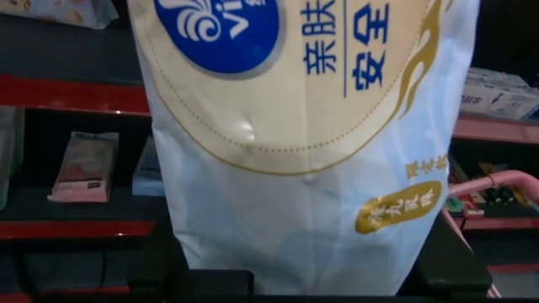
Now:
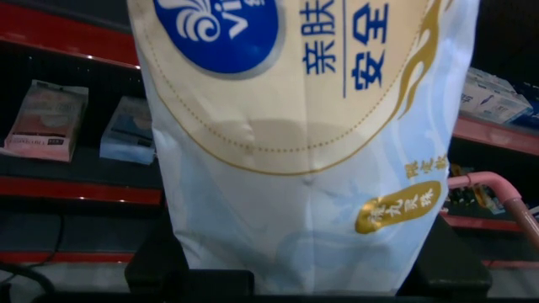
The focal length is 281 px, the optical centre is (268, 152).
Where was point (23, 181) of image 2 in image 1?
[69, 224]
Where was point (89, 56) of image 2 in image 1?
[118, 111]
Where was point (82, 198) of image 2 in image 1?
[120, 234]
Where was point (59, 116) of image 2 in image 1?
[95, 162]
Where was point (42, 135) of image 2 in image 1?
[82, 180]
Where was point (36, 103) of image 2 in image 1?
[76, 152]
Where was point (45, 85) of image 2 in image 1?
[82, 135]
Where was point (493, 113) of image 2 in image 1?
[508, 110]
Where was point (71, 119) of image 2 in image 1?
[105, 164]
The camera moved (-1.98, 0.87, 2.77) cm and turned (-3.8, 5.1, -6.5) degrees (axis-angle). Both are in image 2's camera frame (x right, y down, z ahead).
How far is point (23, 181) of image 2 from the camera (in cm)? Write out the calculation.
In image 1: (69, 224)
Lens distortion: small
Corrected for the turn = (69, 224) rotated by (3.8, -5.1, 6.5) degrees = (25, 183)
Disparity in x = 25 - 23 = 2 px, too small to triangulate
Depth by eye ~ 59.7 cm
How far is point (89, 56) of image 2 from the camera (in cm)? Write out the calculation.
In image 1: (118, 111)
Lens distortion: small
Corrected for the turn = (118, 111) rotated by (3.8, -5.1, 6.5) degrees = (89, 70)
Disparity in y = 70 - 56 = 14 px
Pixels from centre = 70 - 152 = -82 px
Depth = (focal length * move down - pixels from centre * move ahead) / disparity = (281 * 0.87 - (-82) * 2.77) / 14 = (244.47 - (-227.14)) / 14 = 471.61 / 14 = 33.7 cm
